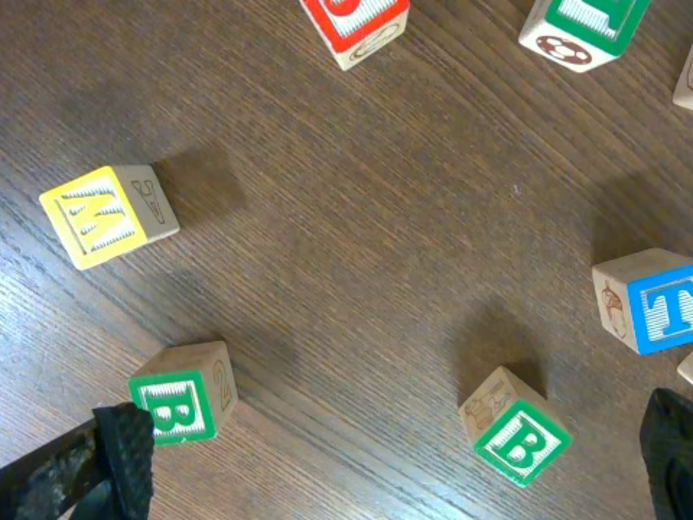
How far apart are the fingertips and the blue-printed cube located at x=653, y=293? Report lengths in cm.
about 13.1 cm
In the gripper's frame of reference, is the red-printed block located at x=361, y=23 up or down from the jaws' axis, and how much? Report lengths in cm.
7.5 cm up
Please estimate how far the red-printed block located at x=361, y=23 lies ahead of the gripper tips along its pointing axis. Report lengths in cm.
about 10.4 cm
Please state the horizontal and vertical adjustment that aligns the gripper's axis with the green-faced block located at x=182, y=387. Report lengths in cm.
7.8 cm left, then 5.2 cm down
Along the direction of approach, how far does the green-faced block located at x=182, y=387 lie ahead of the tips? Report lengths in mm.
about 71 mm
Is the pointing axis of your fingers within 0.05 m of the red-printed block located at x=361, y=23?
no
